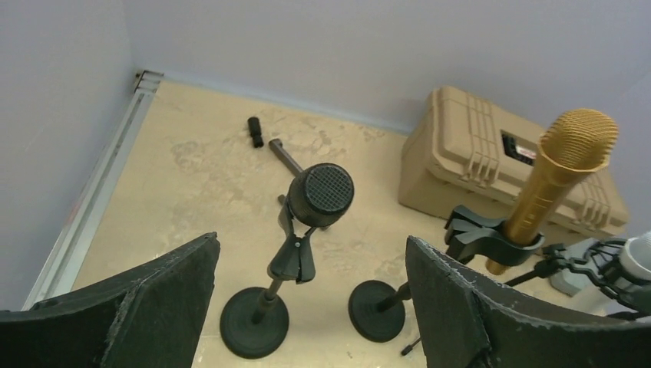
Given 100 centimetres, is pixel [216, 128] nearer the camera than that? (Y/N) Y.
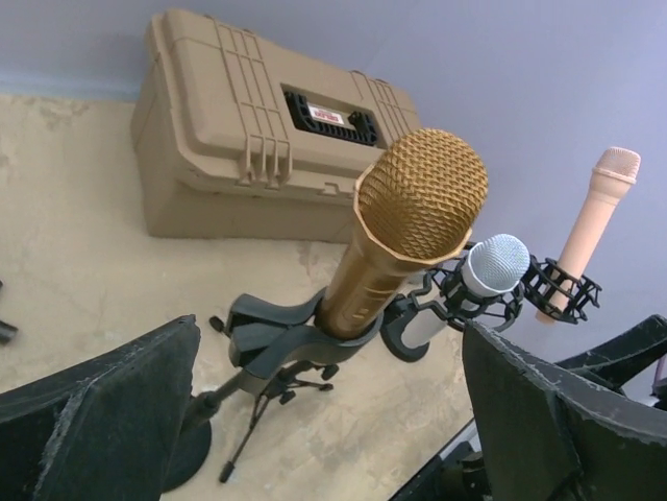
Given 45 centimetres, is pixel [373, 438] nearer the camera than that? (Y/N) N.
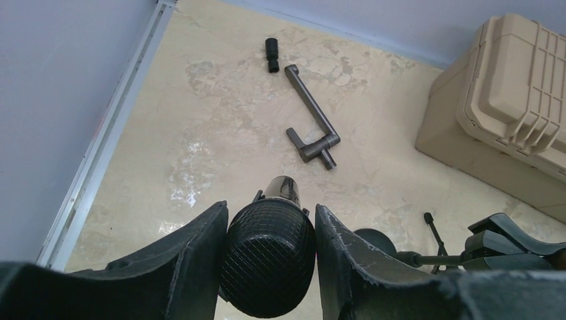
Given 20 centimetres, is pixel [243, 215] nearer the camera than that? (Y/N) Y.
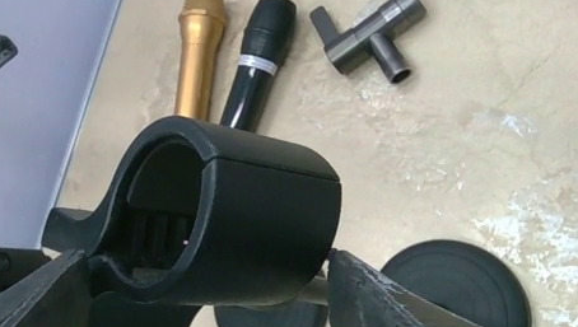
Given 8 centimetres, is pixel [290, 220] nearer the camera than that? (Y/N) N.
